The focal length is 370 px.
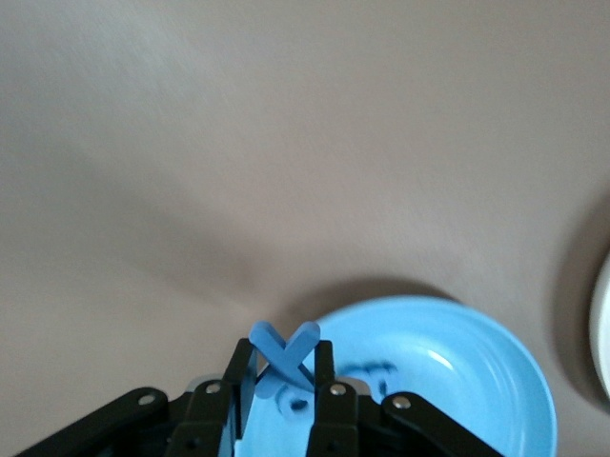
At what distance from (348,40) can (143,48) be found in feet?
0.374

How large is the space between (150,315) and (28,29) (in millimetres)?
170

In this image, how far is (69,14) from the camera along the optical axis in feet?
0.645

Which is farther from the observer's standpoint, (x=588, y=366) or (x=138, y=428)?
(x=588, y=366)

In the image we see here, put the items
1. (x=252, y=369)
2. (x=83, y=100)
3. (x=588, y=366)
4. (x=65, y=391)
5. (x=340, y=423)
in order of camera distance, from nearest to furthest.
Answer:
(x=340, y=423) → (x=252, y=369) → (x=83, y=100) → (x=65, y=391) → (x=588, y=366)

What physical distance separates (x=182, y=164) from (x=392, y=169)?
0.123 meters

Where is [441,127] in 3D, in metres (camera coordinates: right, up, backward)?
(0.080, 0.063, -0.220)

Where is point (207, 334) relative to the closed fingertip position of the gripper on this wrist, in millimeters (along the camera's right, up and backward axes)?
(-52, -1, -64)

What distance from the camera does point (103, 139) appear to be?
0.207 metres

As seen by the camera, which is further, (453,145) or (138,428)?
(453,145)

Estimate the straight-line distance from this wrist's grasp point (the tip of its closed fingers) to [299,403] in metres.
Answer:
0.078

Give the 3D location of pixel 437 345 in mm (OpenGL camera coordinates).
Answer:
(81, -71, -231)

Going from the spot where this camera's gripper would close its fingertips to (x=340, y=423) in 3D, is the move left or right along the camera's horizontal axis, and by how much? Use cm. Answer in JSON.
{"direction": "right", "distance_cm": 1.9}

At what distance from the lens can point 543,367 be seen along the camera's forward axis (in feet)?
0.818

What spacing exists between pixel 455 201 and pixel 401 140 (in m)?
0.050

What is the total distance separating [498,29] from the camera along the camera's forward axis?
21.4cm

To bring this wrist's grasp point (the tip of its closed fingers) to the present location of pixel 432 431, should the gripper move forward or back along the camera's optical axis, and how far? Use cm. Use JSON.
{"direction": "back", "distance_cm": 6.8}

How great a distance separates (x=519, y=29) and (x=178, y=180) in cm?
21.8

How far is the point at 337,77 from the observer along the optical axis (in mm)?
211

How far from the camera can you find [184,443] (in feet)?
0.280

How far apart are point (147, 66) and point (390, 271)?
18.5 centimetres

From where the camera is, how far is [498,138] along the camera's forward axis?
22.3 cm

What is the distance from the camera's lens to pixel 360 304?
9.16 inches

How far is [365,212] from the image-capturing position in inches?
8.82

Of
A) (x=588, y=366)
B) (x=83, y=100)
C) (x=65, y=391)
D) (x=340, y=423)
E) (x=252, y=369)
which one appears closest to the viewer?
(x=340, y=423)

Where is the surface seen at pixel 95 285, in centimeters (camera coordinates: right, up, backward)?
(-12.7, -3.1, -21.9)

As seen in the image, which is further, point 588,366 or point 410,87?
point 588,366
